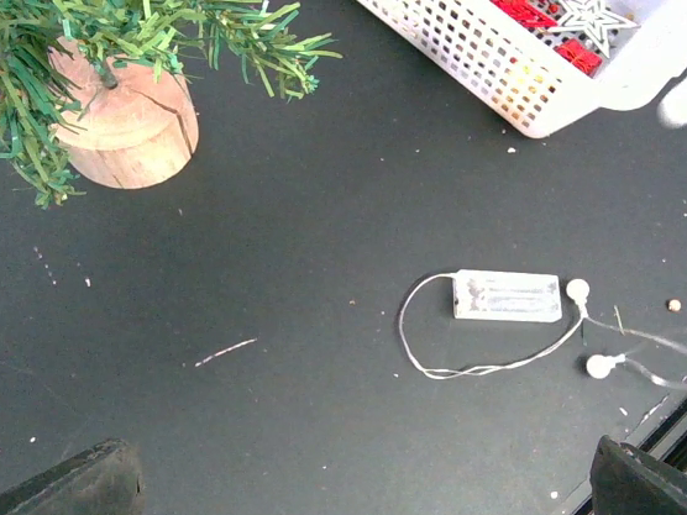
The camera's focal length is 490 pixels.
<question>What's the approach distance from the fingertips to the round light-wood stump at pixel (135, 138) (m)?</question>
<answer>0.239</answer>
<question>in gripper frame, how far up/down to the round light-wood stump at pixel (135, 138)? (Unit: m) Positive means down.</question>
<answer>-0.032</answer>
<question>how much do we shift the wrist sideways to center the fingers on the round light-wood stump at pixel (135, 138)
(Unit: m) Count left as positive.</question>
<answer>+0.148</answer>
